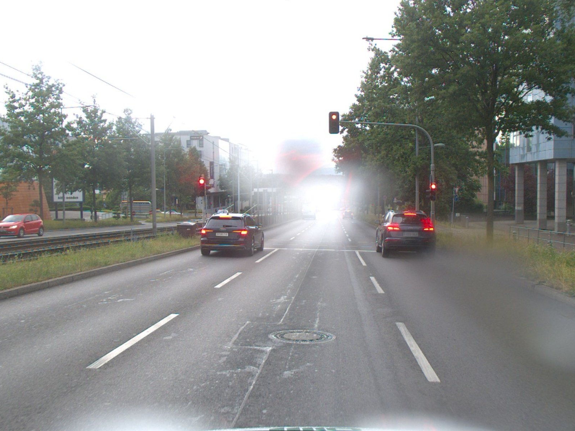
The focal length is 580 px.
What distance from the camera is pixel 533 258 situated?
15.1 metres

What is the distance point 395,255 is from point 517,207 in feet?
149

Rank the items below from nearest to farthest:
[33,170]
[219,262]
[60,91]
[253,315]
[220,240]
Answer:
[253,315], [219,262], [220,240], [33,170], [60,91]

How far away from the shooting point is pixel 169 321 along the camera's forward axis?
7.99m

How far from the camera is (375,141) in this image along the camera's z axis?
3439cm

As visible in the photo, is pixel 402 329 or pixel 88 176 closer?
pixel 402 329

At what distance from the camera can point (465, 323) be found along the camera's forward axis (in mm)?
8354

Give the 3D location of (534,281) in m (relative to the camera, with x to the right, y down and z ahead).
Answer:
(5.27, 1.34, 12.39)

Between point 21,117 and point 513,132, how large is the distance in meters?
43.9

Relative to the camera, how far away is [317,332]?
25.2 feet

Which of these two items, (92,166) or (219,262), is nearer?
(219,262)

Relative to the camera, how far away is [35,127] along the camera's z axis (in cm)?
4934

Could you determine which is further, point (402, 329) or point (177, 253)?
point (177, 253)

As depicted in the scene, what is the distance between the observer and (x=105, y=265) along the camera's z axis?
14322 millimetres

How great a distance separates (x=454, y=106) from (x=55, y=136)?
40315 mm

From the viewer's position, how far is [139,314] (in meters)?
8.57

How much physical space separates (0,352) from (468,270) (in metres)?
12.9

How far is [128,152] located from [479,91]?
6017cm

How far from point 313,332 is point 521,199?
59633 mm

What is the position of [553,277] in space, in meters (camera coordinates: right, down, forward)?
(5.54, 1.24, 12.11)

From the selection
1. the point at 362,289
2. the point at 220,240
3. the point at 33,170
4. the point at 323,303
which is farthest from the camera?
the point at 33,170

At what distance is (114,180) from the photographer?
212 ft

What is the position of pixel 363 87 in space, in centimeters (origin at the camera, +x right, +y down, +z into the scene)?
(480, -766, 3645)
